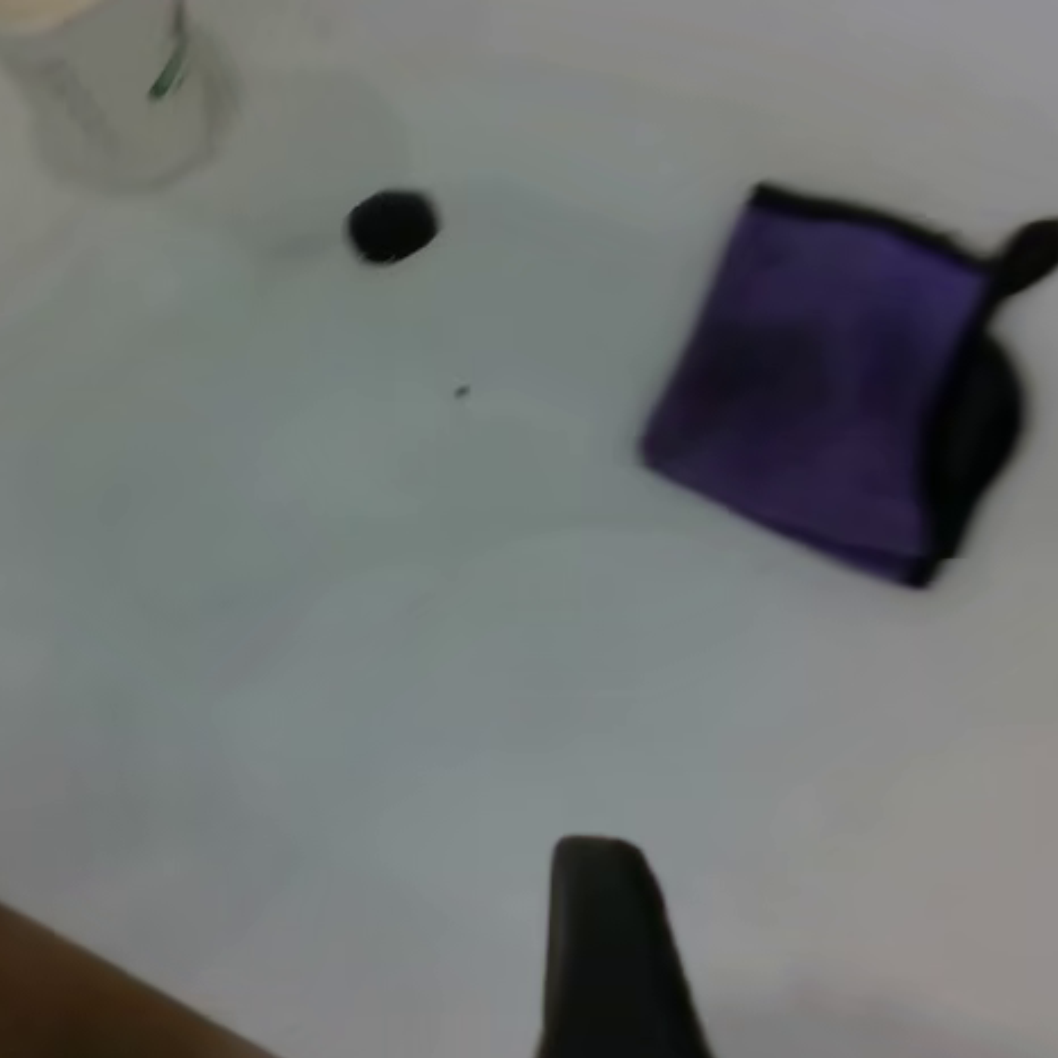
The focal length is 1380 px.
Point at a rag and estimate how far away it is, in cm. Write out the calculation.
Location: (820, 409)
Edge pixels: (785, 537), (923, 228)
Apparent size = sqrt((923 - 785)^2 + (537 - 228)^2) = 338 px
Real size: about 12.7 cm
Depth = focal length * real size / apparent size = 1380 * 12.7 / 338 = 51.9 cm
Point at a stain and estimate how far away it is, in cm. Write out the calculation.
Location: (391, 225)
Edge pixels: (350, 245), (431, 205)
Apparent size = sqrt((431 - 350)^2 + (245 - 205)^2) = 90 px
Real size: about 3.6 cm
Depth = focal length * real size / apparent size = 1380 * 3.6 / 90 = 55.2 cm
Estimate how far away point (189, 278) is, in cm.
55.2
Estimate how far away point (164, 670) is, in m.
0.498
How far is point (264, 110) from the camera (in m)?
0.574
